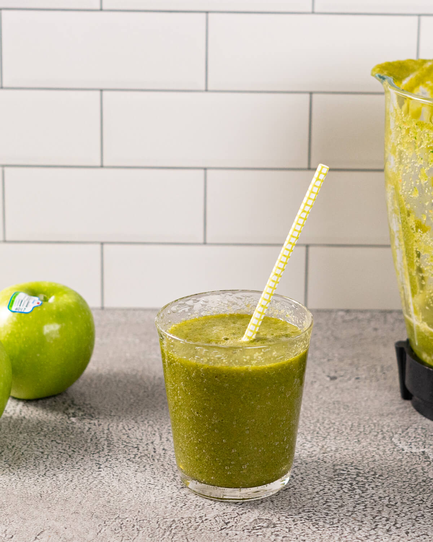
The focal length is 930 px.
1. Taking the glass base at pixel (232,491) as the closer one, how much farther is the spot at pixel (366,12), in centimetres?
Looks like 24.0 centimeters.
2. Taking the yellow checkered straw at pixel (285,253) as the closer one, how much farther is the white subway tile at pixel (304,51), in centimetres?
Looks like 26.8 centimeters.
3. Taking the glass rim at pixel (234,346) as the closer one, how much farther is the spot at pixel (40,3), in centimetres?
Looks like 27.4 centimeters.
4. Taking the spot at pixel (420,290) as the closer one, how much farther is the spot at pixel (161,239), in centimetres?
Looks like 21.1 centimeters.
